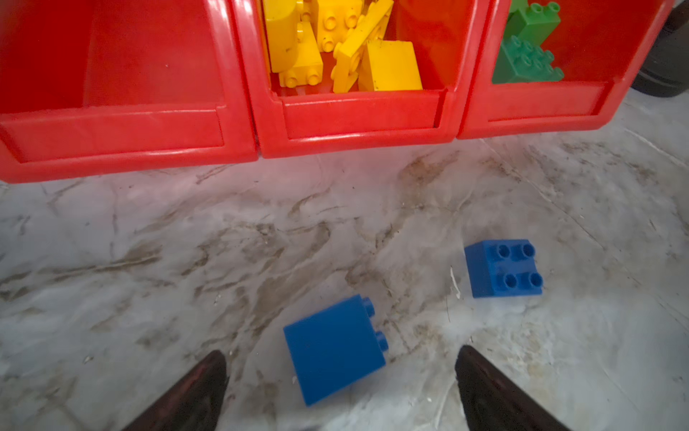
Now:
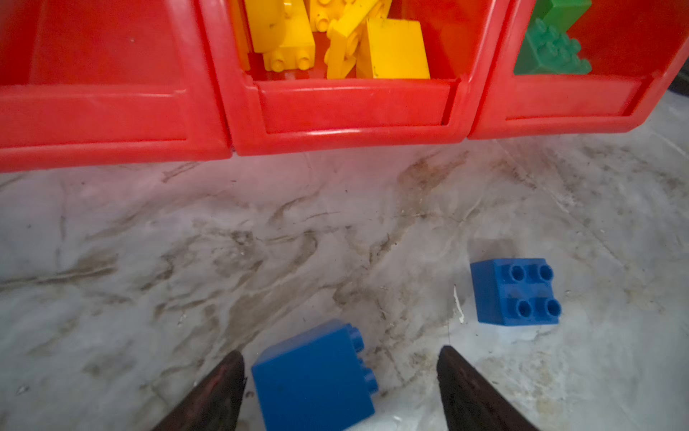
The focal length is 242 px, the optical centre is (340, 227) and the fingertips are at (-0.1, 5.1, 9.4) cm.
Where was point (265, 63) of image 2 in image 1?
[281, 80]
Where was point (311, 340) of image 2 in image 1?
[330, 307]
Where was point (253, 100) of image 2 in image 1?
[278, 112]
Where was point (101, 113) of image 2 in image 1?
[155, 127]
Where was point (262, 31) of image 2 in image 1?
[280, 54]
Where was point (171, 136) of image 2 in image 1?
[209, 143]
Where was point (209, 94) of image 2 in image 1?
[243, 109]
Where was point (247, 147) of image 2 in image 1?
[272, 150]
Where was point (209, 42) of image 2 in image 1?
[244, 67]
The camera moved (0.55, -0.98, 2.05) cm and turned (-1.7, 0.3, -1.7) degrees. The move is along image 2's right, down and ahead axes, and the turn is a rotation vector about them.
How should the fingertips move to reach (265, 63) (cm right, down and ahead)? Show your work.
Same point in image 1: (281, 80)
Lens distortion: small
Without the rotation = (281, 80) rotated by (1.7, -0.3, 1.7) degrees = (283, 68)
Disparity in x = 283 - 265 = 18 px
Pixels from centre = 283 - 340 = -57 px
Depth = (focal length · move right - pixels from centre · move ahead) / disparity = (242 · 0.55 - (-57) · 2.05) / 18 = (133.1 - (-116.85)) / 18 = 249.95 / 18 = 13.9 cm
Right of the camera ≈ -4.3 cm
Down from the camera ≈ -8.9 cm
From the fingertips = (right, down, depth) - fingertips = (-4.3, -8.9, 13.9) - (-0.1, 5.1, 9.4) = (-4.2, -14.0, 4.5) cm
If I closed now, would that point be between the fingertips? no
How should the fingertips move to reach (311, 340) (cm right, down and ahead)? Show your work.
Same point in image 1: (330, 307)
Lens distortion: small
Without the rotation = (330, 307) rotated by (1.7, -0.3, 1.7) degrees = (327, 299)
Disparity in y = 299 - 340 = -41 px
Pixels from centre = 299 - 227 = 72 px
Depth = (focal length · move down - pixels from centre · move ahead) / disparity = (242 · (-0.98) - 72 · 2.05) / (-41) = (-237.16 - 147.6) / (-41) = -384.76 / (-41) = 9.4 cm
Right of the camera ≈ -1.1 cm
Down from the camera ≈ 4.1 cm
From the fingertips = (right, down, depth) - fingertips = (-1.1, 4.1, 9.4) - (-0.1, 5.1, 9.4) = (-1.0, -1.0, 0.0) cm
If I closed now, would that point be between the fingertips? yes
